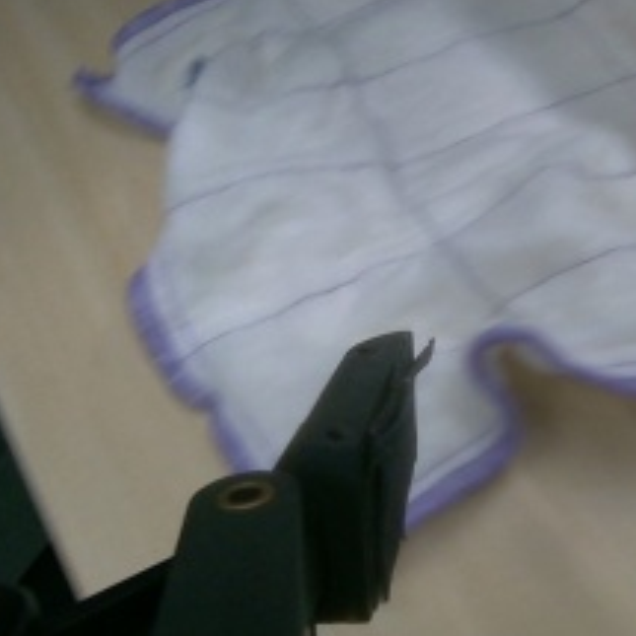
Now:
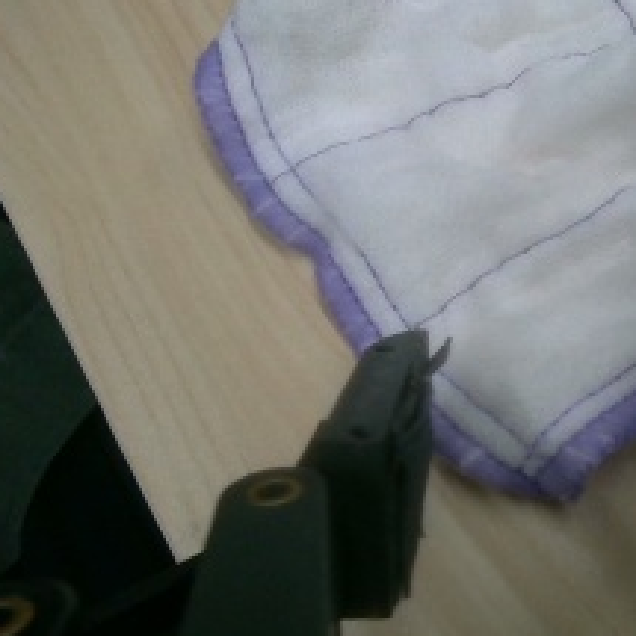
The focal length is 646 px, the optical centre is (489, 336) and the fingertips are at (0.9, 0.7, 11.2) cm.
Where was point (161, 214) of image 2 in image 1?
[102, 387]
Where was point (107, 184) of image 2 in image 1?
[65, 366]
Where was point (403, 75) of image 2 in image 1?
[277, 279]
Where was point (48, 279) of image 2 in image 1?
[21, 437]
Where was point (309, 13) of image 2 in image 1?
[210, 241]
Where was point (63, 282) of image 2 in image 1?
[30, 438]
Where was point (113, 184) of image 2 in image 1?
[69, 366]
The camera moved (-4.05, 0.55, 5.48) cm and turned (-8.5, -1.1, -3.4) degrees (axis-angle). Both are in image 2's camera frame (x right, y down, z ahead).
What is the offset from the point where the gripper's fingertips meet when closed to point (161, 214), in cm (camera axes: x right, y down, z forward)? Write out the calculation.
Match in image 1: (102, 387)
Lens distortion: small
With the camera's turn undone = (102, 387) rotated by (8.5, 1.1, 3.4) degrees = (118, 269)
Parallax in y = 269 - 214 = 55 px
Pixels from centre = 269 - 336 = -67 px
Depth = (focal length * move down - pixels from centre * move ahead) / parallax = (646 * 0.55 - (-67) * 5.48) / 55 = (355.3 - (-367.16)) / 55 = 722.46 / 55 = 13.1 cm
Right of the camera = (x - centre x) * depth / focal length = (161 - 489) * 13.1 / 646 = -6.7 cm
Down from the camera = (y - centre y) * depth / focal length = (214 - 336) * 13.1 / 646 = -2.5 cm
Offset = (right, down, depth) - fingertips = (-6.7, -2.5, 13.1) - (0.9, 0.7, 11.2) = (-7.6, -3.2, 1.9) cm
If I closed now, would that point be between the fingertips? no
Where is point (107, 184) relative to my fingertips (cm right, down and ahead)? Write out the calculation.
Match in image 1: (65, 366)
Lens distortion: small
With the camera's turn undone = (65, 366) rotated by (8.5, 1.1, 3.4) degrees = (81, 245)
Parallax in y = 245 - 184 = 61 px
Pixels from centre = 245 - 336 = -91 px
Depth = (focal length * move down - pixels from centre * move ahead) / parallax = (646 * 0.55 - (-91) * 5.48) / 61 = (355.3 - (-498.68)) / 61 = 853.98 / 61 = 14.0 cm
Right of the camera = (x - centre x) * depth / focal length = (107 - 489) * 14.0 / 646 = -8.3 cm
Down from the camera = (y - centre y) * depth / focal length = (184 - 336) * 14.0 / 646 = -3.3 cm
Offset = (right, down, depth) - fingertips = (-8.3, -3.3, 14.0) - (0.9, 0.7, 11.2) = (-9.2, -4.0, 2.8) cm
If I closed now, would that point be between the fingertips? no
